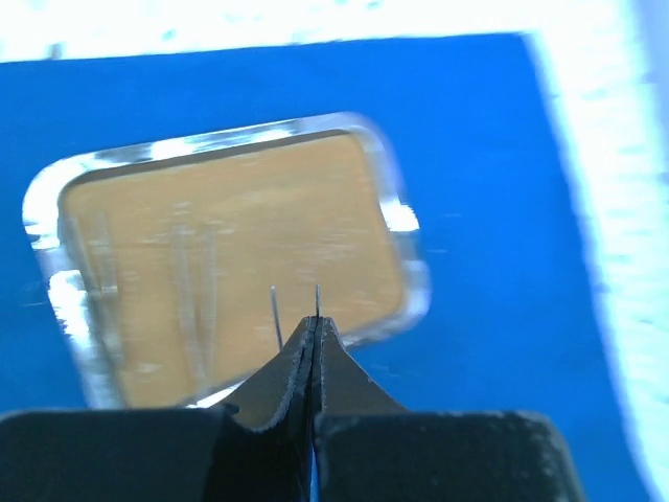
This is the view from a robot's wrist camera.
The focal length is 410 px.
Q: Order the surface at <183, 98> and the surface at <405, 307> by distance to the camera: which is closest?
A: surface at <183, 98>
Q: The surface at <534, 85> and the surface at <50, 43>: which is further from the camera?
A: surface at <534, 85>
Q: Would the surface at <109, 139> be more than 10cm from the camera in this shot? True or false?
A: True
